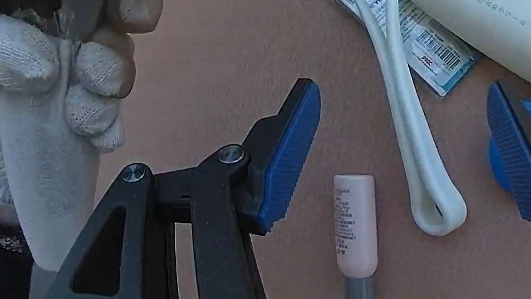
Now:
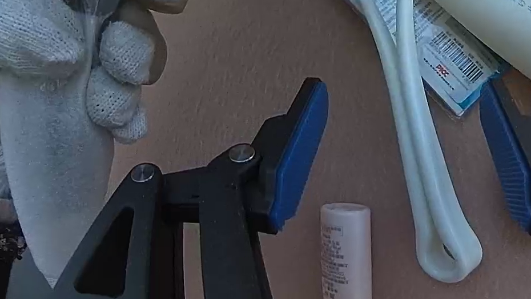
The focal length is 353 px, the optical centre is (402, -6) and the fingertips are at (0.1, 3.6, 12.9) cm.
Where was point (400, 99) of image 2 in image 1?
[393, 88]
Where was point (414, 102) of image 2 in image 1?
[403, 90]
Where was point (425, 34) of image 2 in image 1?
[413, 33]
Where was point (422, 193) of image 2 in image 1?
[414, 164]
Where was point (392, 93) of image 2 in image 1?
[387, 84]
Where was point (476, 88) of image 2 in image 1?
[455, 73]
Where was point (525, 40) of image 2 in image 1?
[485, 29]
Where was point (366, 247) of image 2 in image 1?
[371, 208]
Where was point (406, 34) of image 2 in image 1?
[394, 35]
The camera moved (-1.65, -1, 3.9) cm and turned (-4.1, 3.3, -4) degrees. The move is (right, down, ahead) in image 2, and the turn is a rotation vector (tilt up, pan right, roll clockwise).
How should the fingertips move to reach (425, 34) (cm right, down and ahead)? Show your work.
In image 1: (413, 33)
Lens distortion: small
With the camera's turn undone = (413, 33) rotated by (4.1, -3.3, 4) degrees = (391, 8)
Disparity in x = 391 − 425 = -34 px
Pixels from centre = 391 − 402 = -11 px
Depth = (focal length × move right − pixels from centre × move ahead) ÷ disparity = (353 × (-1.65) − (-11) × 3.9) ÷ (-34) = (-582.45 − (-42.9)) ÷ (-34) = -539.55 ÷ (-34) = 15.9 cm
Right of the camera = (x − centre x) × depth ÷ focal length = (425 − 402) × 15.9 ÷ 353 = 1.0 cm
Down from the camera = (y − centre y) × depth ÷ focal length = (34 − (-6)) × 15.9 ÷ 353 = 1.8 cm
Offset = (right, down, depth) − fingertips = (1.0, 1.8, 15.9) − (0.1, 3.6, 12.9) = (0.9, -1.8, 3.0) cm
Between the fingers? no
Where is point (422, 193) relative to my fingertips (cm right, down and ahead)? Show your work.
In image 1: (414, 164)
Lens distortion: too large to triangulate
Estimated depth ≈ 11.5 cm
Right of the camera ≈ 0.7 cm
Down from the camera ≈ 7.3 cm
Offset = (right, down, depth) − fingertips = (0.7, 7.3, 11.5) − (0.1, 3.6, 12.9) = (0.6, 3.7, -1.4) cm
Between the fingers? no
